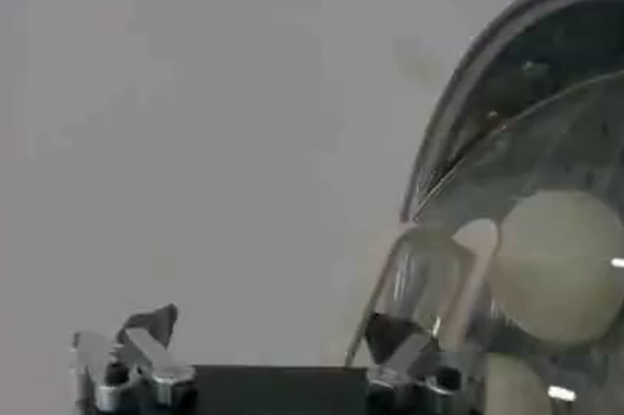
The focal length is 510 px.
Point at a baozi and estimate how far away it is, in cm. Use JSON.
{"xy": [561, 264], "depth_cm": 23.2}
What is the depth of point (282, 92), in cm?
65.1
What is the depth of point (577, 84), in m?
0.265
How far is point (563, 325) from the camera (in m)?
0.237
